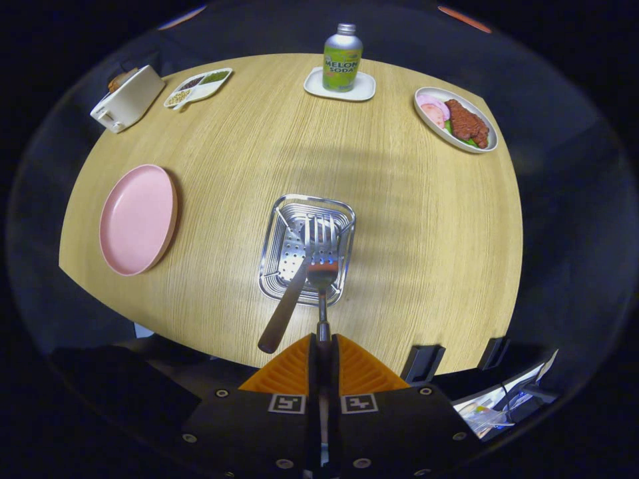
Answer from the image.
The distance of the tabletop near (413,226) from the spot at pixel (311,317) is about 199 millimeters.
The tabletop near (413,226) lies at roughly 285 millimeters from the camera.
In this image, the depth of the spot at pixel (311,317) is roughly 268 millimeters.
